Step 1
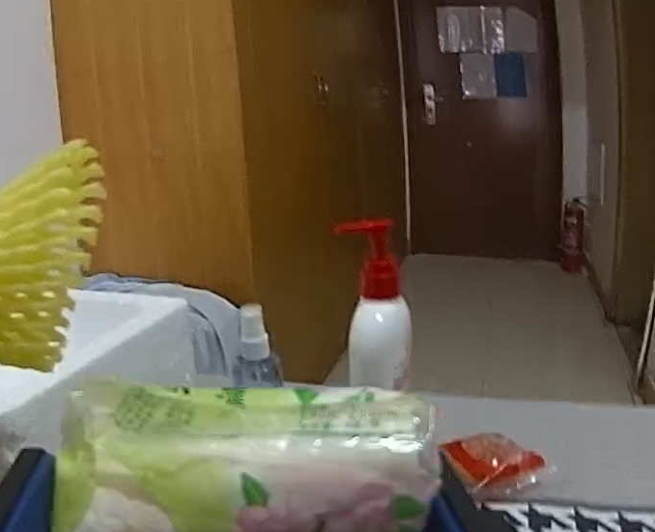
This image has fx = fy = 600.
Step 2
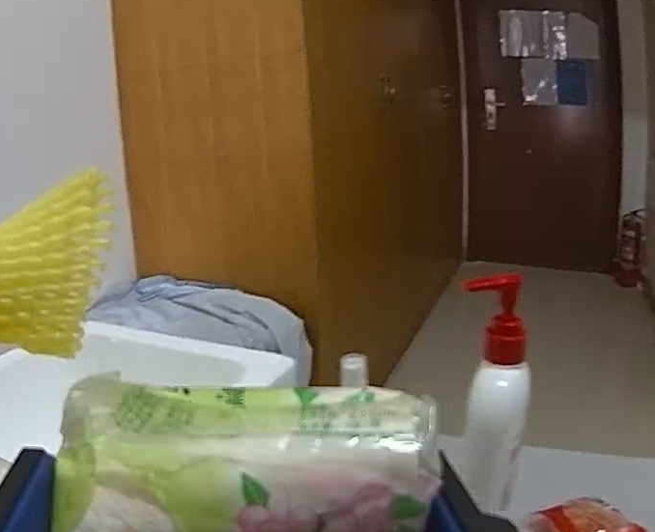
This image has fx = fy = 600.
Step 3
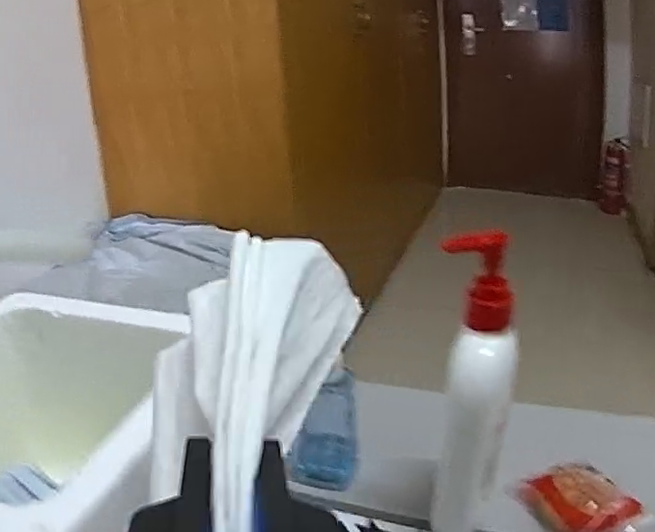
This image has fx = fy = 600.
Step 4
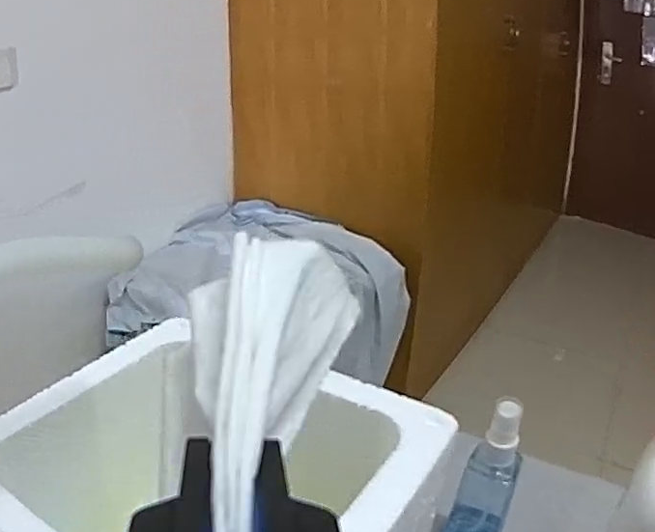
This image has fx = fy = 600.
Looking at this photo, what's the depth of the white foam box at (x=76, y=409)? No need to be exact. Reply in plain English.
It's 0.3 m away.
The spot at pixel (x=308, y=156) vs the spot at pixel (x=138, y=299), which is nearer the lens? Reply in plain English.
the spot at pixel (x=138, y=299)
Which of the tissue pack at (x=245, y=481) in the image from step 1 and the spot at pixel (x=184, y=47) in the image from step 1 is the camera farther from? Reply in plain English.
The spot at pixel (x=184, y=47) in the image from step 1 lies farther out.
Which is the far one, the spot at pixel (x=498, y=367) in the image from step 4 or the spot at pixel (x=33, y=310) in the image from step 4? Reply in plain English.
I'd go with the spot at pixel (x=498, y=367) in the image from step 4.
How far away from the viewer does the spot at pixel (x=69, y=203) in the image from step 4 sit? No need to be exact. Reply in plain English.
The camera is 1.2 m from the spot at pixel (x=69, y=203) in the image from step 4.
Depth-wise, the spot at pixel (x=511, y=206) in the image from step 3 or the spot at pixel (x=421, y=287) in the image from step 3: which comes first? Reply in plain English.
the spot at pixel (x=421, y=287) in the image from step 3
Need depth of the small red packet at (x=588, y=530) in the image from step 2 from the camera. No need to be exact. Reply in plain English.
0.4 m.
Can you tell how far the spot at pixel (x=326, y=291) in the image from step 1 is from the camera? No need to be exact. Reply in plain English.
I'd estimate 2.2 m.
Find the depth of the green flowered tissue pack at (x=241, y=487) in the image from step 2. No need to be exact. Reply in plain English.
It's roughly 0.1 m from the lens.
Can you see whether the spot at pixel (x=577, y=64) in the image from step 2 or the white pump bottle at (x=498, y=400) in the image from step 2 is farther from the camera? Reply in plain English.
It would be the spot at pixel (x=577, y=64) in the image from step 2.
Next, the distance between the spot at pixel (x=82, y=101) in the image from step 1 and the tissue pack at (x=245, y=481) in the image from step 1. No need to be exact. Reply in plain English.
I get 1.7 m.
